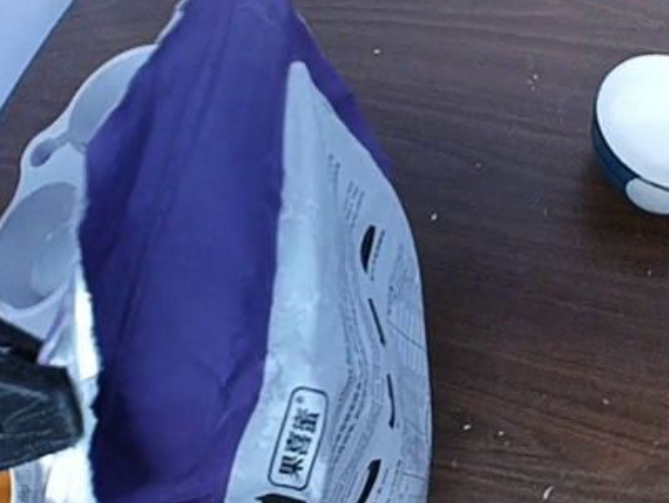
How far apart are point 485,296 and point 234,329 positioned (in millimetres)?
288

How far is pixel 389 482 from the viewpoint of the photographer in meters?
0.191

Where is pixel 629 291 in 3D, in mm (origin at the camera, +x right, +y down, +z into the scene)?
(199, 26, 343)

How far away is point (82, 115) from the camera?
0.509m

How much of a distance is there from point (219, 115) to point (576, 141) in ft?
1.178

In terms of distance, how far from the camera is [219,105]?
11.2 centimetres

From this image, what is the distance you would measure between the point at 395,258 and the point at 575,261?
0.196 meters

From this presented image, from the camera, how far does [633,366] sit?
323mm

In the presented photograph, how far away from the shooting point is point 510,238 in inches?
15.07

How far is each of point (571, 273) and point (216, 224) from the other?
312 millimetres

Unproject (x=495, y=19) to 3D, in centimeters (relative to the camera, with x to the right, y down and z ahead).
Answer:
(14.7, -21.3, 47.2)

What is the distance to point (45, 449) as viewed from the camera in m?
0.095

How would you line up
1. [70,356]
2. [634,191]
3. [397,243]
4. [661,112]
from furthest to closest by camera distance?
[661,112]
[634,191]
[397,243]
[70,356]

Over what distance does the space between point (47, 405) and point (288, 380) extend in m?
0.050

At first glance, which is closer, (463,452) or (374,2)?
(463,452)

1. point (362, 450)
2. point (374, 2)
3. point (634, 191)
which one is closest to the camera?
point (362, 450)

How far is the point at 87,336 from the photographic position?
0.301 ft

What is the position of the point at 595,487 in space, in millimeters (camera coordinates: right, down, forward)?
(161, 143, 299)

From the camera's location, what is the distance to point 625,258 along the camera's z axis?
0.353 m

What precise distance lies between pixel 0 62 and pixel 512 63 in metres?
0.673

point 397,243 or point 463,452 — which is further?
point 463,452

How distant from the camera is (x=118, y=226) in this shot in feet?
0.322

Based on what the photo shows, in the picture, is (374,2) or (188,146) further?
(374,2)
